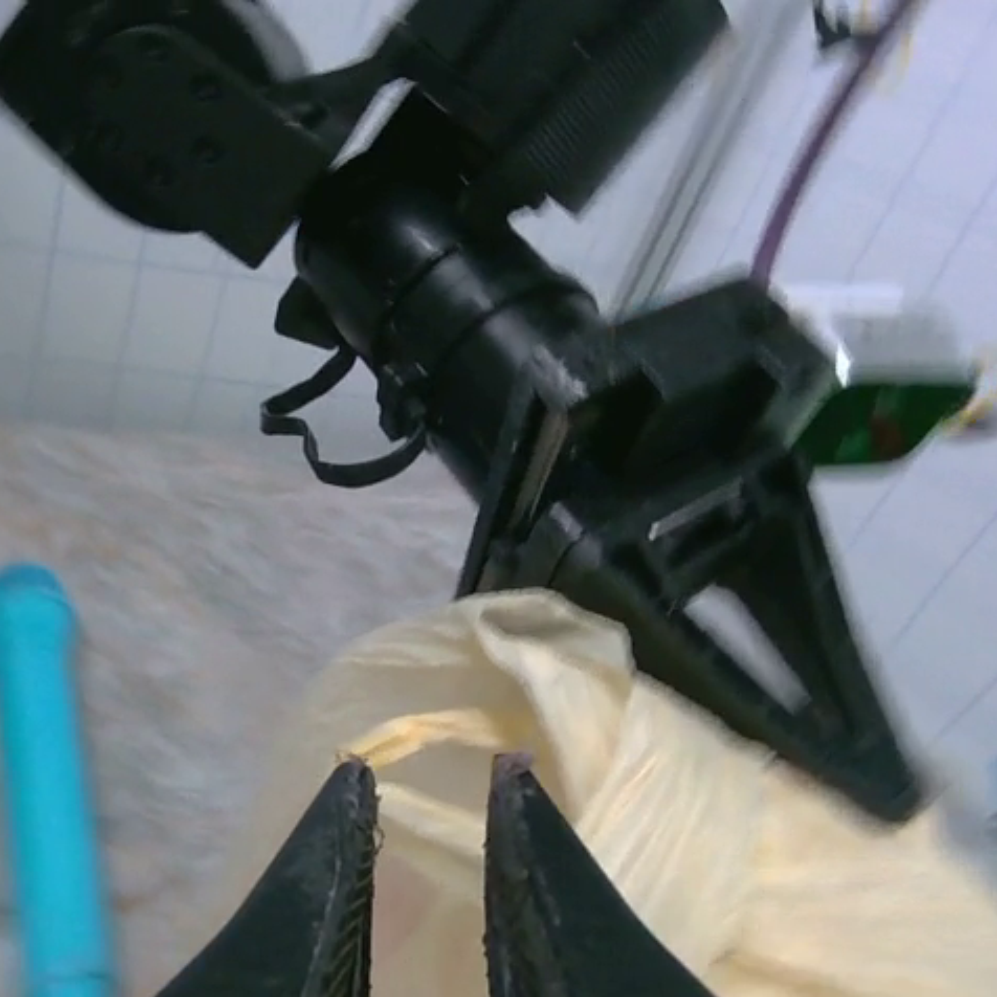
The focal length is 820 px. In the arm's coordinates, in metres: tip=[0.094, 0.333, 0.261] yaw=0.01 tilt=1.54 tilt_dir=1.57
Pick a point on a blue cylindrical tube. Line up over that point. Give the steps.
Blue cylindrical tube: at (38, 778)
Where the gripper would land: below the image
Offset right in the image ≈ -0.085 m
Offset up in the image ≈ 0.169 m
Image right, in the arm's axes = (cos(yaw), sin(yaw)) = (cos(0.01), sin(0.01)) = (1.000, 0.010)
Image up, in the arm's axes = (-sin(yaw), cos(yaw)) = (-0.010, 1.000)
Move = offset right × image right + offset up × image up = -0.085 × (1.000, 0.010) + 0.169 × (-0.010, 1.000) = (-0.087, 0.168) m
New position = tip + move = (0.094, 0.333) + (-0.087, 0.168) = (0.007, 0.501) m
Length of the move = √((-0.087)² + 0.168²) = 0.189 m
Lined up before moving (within 0.02 m)? 0.189 ≥ 0.02, so no
